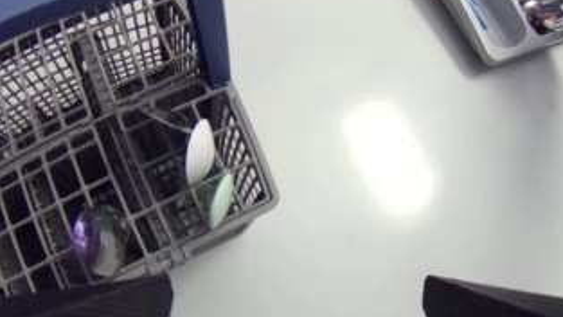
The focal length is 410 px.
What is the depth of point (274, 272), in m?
0.30
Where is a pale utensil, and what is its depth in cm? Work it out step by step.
Pixel: (204, 155)
Endpoints: (200, 119), (200, 181)
Size in pixels = 181 - 119 = 62 px
Physical size ≈ 2.6 cm
Distance from the camera = focal length * physical size / size in pixels = 410 * 2.6 / 62 = 17.2 cm
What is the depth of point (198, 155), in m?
0.16
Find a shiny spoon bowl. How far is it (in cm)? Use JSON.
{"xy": [92, 240], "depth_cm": 14.4}
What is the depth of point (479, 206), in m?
0.35
